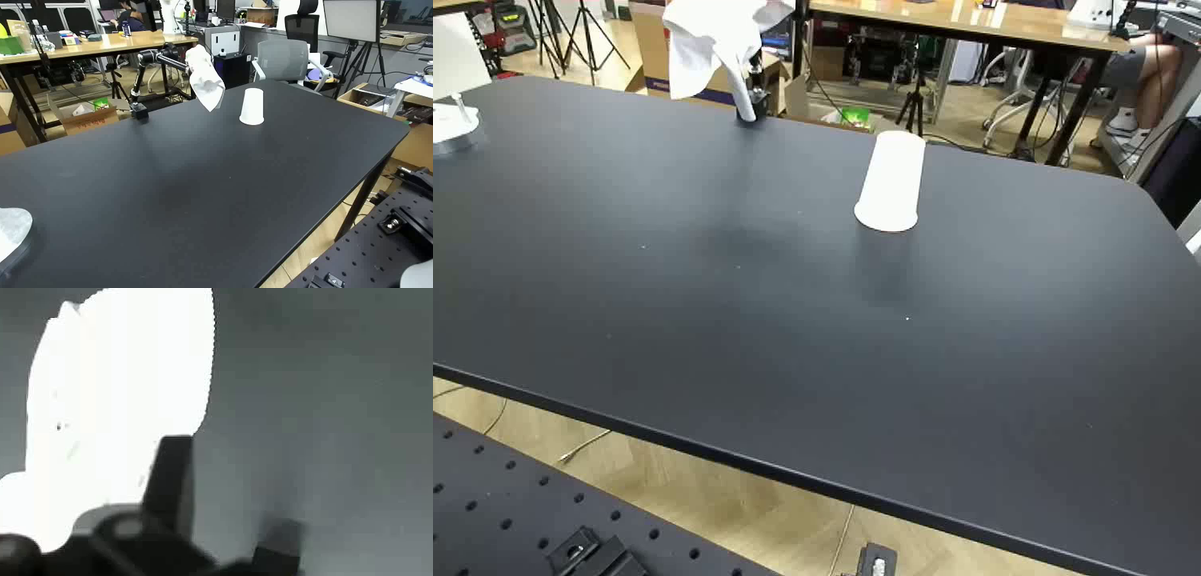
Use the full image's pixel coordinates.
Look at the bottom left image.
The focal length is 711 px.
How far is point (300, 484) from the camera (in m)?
0.638
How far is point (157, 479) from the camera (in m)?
0.135
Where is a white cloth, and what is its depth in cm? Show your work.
Location: (130, 365)
Endpoints: (29, 371), (194, 432)
Apparent size = sqrt((194 - 29)^2 + (432 - 371)^2) = 176 px
Actual size ≈ 8.6 cm
Distance = focal length * actual size / apparent size = 711 * 8.6 / 176 = 34.7 cm
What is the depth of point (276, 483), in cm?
64.3
